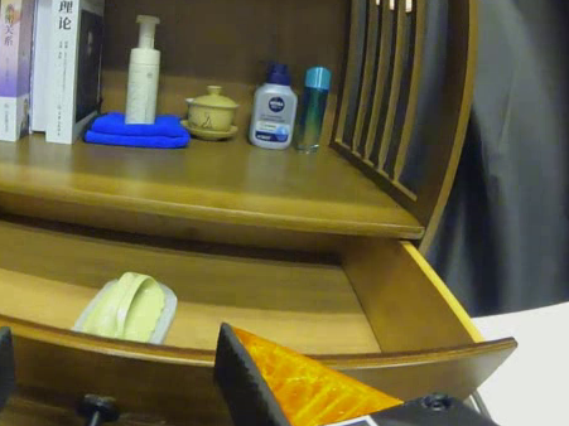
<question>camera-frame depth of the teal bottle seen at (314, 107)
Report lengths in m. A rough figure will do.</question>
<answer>Approx. 0.60 m.</answer>
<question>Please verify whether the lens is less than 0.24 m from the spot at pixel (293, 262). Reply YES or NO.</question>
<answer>NO.</answer>
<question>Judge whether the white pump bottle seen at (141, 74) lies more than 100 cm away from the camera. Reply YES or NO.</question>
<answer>NO.</answer>
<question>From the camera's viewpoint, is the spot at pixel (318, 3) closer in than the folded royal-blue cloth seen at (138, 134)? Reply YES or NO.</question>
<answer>NO.</answer>
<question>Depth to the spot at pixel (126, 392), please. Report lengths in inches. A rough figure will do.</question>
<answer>Approx. 7 in.</answer>
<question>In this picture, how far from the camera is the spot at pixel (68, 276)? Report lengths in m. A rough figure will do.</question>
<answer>Approx. 0.38 m.</answer>
